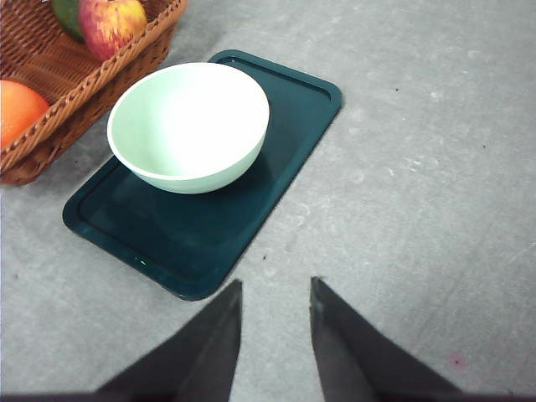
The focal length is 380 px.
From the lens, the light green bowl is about 37.0 centimetres away.
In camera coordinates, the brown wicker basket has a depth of 34.0 centimetres.
